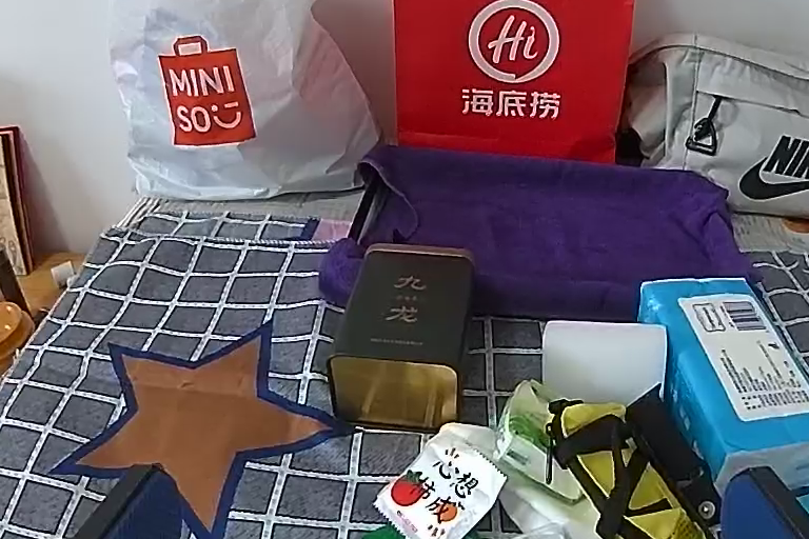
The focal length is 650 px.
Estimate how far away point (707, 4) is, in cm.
66.0
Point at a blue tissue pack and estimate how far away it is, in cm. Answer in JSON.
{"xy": [744, 373], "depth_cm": 37.4}
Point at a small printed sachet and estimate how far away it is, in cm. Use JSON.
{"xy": [440, 494], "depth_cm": 33.8}
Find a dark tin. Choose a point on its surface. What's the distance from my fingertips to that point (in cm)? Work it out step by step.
Where the fingertips would meet: at (452, 455), depth ≈ 13.1 cm
Dark tin: at (403, 336), depth ≈ 38.6 cm
Ahead = object depth − fingertip depth = 38.6 − 13.1 = 25.5 cm
Right of the fingertips ≈ -2.9 cm
Down from the fingertips ≈ -0.5 cm
Total distance = √(ahead² + right² + down²) = √(25.5² + (-2.9)² + (-0.5)²) = 25.7 cm
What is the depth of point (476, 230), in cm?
58.3
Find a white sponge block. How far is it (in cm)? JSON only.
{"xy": [602, 362], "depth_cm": 39.9}
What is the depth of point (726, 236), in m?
0.551
